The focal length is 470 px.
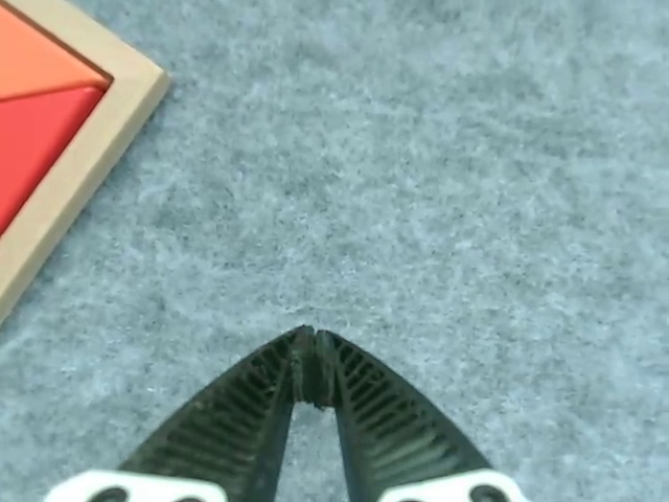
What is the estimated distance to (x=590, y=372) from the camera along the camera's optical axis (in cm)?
14.2

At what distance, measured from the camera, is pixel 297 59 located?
0.142 m

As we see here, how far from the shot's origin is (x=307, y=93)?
0.142 metres

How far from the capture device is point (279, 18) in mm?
143

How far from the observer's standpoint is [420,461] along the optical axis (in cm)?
8.4

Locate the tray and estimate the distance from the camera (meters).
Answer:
[93,179], 0.135 meters

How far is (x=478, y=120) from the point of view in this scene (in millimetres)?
143

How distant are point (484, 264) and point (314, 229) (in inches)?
2.07

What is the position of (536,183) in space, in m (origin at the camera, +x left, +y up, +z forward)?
(-0.058, 0.021, 0.144)

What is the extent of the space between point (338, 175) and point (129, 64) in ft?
0.218

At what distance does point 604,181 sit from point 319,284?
0.302 feet

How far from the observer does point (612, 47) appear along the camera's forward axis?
0.475ft

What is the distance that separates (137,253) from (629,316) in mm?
149

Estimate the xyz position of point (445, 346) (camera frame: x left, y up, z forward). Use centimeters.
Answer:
(-3.0, -2.9, 14.2)

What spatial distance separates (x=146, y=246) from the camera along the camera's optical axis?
141 mm
